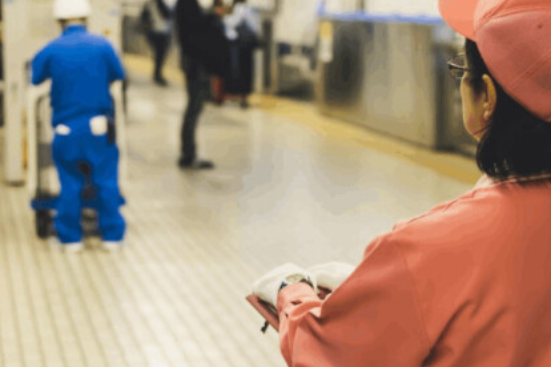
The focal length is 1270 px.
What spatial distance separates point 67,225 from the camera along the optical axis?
807 centimetres

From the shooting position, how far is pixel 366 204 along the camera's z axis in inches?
384

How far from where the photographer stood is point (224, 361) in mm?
5722

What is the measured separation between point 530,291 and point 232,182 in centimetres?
930

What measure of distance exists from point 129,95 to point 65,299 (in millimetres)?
13610

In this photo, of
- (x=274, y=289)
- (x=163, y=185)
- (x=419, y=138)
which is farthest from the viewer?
(x=419, y=138)

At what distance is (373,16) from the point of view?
1604 centimetres

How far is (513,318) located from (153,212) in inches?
316

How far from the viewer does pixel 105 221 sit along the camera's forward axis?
8.16 meters

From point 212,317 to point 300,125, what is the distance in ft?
30.4

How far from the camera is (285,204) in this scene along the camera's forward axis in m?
9.80

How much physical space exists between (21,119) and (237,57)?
7.83 meters

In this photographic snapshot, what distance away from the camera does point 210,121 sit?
1607cm

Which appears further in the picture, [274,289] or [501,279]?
[274,289]

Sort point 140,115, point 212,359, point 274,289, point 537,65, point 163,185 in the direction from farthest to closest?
1. point 140,115
2. point 163,185
3. point 212,359
4. point 274,289
5. point 537,65

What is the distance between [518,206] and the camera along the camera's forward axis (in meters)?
1.66

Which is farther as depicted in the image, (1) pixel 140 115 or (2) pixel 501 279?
(1) pixel 140 115

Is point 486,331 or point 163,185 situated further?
point 163,185

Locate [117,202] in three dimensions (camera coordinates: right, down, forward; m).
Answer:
(-1.02, 0.12, 8.16)

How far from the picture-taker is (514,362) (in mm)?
1647

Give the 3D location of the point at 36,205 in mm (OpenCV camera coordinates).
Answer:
(-1600, 147, 8466)

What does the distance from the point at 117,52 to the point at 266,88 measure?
1219 cm

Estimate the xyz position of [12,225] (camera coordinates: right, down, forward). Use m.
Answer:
(-1.89, 0.30, 9.08)
